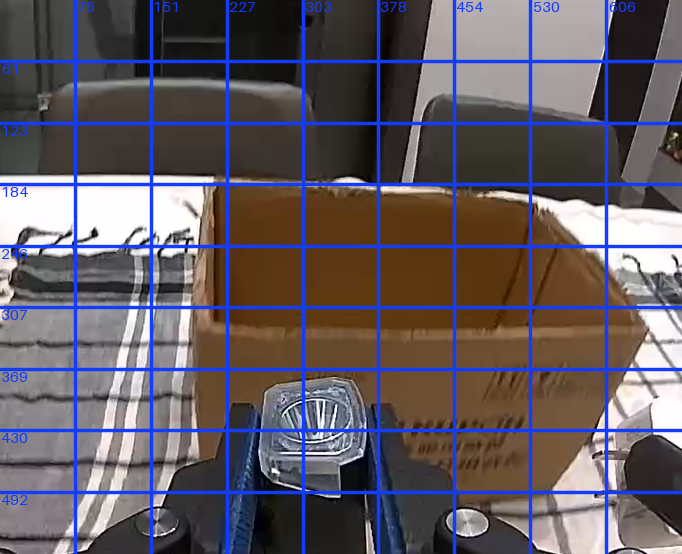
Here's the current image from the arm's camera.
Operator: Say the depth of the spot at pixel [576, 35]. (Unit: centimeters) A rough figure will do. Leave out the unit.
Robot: 144
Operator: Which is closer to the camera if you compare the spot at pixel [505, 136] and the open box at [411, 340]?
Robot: open box at [411, 340]
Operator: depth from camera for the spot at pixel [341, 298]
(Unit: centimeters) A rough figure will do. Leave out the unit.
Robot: 39
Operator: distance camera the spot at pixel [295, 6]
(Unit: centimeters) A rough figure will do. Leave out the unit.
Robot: 304
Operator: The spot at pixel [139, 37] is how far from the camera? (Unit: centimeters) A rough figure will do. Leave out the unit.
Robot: 137
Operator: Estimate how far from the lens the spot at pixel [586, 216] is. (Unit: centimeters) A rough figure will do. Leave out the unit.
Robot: 75
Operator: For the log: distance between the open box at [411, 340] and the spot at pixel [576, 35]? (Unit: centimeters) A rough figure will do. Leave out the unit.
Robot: 158
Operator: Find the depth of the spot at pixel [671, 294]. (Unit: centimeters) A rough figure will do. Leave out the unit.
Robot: 60
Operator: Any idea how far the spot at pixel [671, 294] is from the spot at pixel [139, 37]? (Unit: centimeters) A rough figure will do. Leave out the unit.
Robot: 142
